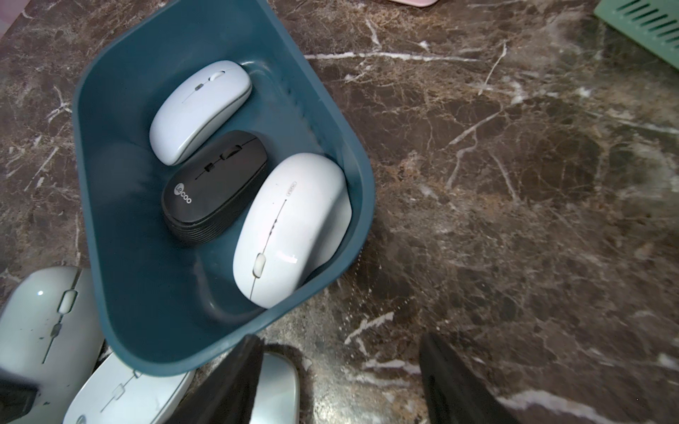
**Question:** sideways and vertical correction to aim the gripper at the storage box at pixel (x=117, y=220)? No need to be exact.
**Answer:** left by 6 inches and up by 0 inches

**Question:** Measure the sideways offset of the flat white mouse at pixel (x=200, y=109) from the jaws. No need to be exact.
**Answer:** left by 5 inches

**Question:** the bigger rounded white mouse at pixel (x=290, y=227) less than 6.5 inches from the end effector fingertips
Write 1 for yes and 0 for no.
**Answer:** 1

**Question:** Is the black mouse at pixel (x=216, y=187) less than 7 inches from where the fingers end? Write 1 for yes and 0 for no.
**Answer:** 1

**Question:** How much must you move, and which ways, to put your fingers on the silver oval mouse at pixel (x=279, y=385)? No need to be exact.
**Answer:** left by 1 inch, down by 3 inches and forward by 1 inch

